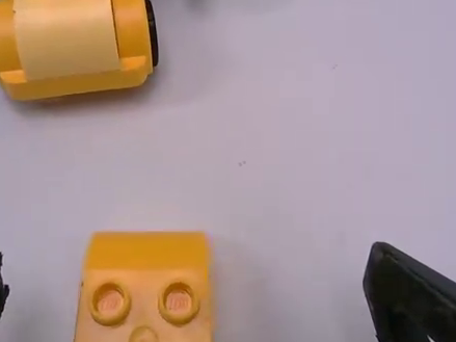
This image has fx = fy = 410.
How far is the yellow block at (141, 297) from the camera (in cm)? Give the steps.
Real span ≈ 3.1 cm
Edges: (80, 297), (210, 297)
Span in pixels = 210 - 80 = 130 px
Distance = focal length * real span / span in pixels = 410 * 3.1 / 130 = 9.8 cm
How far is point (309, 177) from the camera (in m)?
0.141
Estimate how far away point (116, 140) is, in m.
0.149
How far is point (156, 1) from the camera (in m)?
0.197
